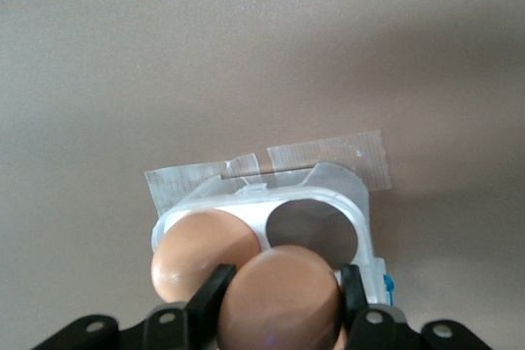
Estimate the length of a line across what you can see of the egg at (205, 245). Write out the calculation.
Actual size ~ 4.2 cm
Endpoints: (153, 278), (243, 222)
Size in pixels = sqrt((243 - 153)**2 + (278 - 222)**2) = 106 px
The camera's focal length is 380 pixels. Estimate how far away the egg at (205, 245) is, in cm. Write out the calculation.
Depth = focal length * actual size / size in pixels = 380 * 4.2 / 106 = 15.1 cm
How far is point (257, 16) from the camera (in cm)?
16.9
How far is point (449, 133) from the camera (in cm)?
17.1
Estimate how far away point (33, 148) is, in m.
0.216
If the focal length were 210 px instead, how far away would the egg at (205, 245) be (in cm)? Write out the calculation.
Depth = focal length * actual size / size in pixels = 210 * 4.2 / 106 = 8.3 cm
